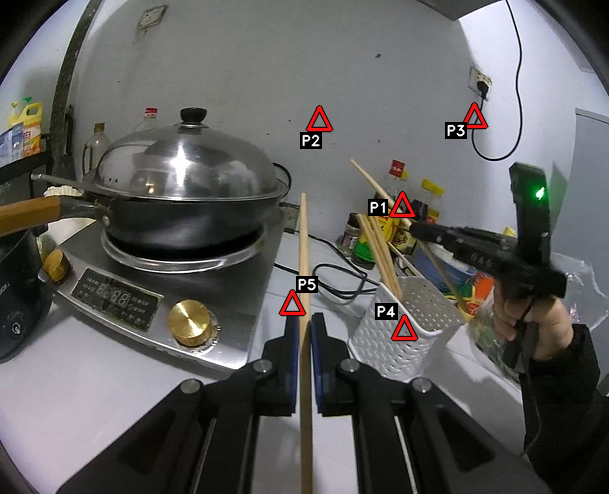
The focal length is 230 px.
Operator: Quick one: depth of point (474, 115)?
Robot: Estimated at 0.450 metres.
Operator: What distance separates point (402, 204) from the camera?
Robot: I'd estimate 0.591 metres.
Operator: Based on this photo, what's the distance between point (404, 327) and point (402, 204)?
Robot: Somewhere around 0.460 metres.
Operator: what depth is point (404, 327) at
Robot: The camera is 0.227 metres from point (404, 327).
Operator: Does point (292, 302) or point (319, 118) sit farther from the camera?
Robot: Point (319, 118) is deeper.
